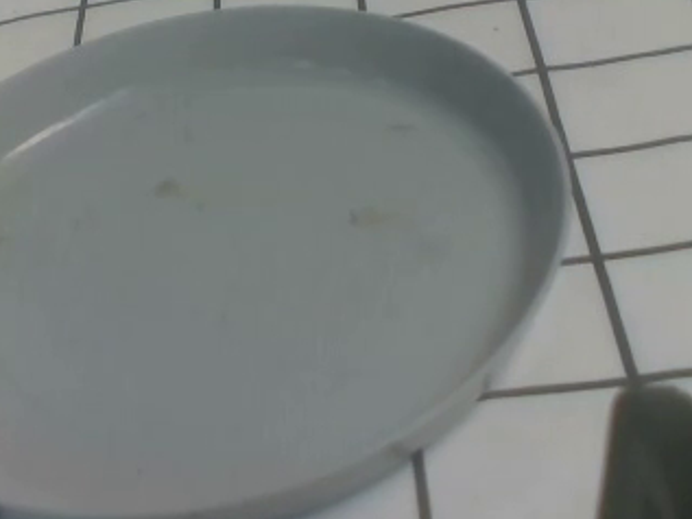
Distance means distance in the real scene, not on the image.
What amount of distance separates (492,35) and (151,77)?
10.7cm

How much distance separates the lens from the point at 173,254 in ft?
1.189

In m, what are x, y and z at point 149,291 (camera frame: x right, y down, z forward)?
(-0.053, 0.009, 0.353)

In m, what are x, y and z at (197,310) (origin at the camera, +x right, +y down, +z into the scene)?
(-0.039, 0.014, 0.345)

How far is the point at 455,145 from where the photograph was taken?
376 millimetres

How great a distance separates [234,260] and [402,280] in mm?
47

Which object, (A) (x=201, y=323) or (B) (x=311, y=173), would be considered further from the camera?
(B) (x=311, y=173)

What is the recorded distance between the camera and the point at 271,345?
33.1 cm

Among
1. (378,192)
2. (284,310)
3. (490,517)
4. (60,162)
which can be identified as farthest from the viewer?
(60,162)

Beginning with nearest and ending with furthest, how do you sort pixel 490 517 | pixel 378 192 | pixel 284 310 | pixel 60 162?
pixel 490 517
pixel 284 310
pixel 378 192
pixel 60 162

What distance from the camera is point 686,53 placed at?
398mm

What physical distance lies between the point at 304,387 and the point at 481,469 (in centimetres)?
4.8

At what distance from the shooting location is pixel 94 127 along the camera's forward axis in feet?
1.345

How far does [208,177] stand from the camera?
1.258 feet

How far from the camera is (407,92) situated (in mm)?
395

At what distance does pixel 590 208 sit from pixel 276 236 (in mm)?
83

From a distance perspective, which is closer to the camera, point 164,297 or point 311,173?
point 164,297

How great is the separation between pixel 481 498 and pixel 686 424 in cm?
18.7

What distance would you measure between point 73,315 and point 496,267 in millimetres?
112

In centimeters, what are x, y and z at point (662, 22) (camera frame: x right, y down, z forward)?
(9.4, -7.1, 41.1)

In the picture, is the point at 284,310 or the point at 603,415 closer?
the point at 603,415

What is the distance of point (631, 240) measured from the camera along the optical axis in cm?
34.5

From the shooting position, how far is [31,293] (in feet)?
1.177
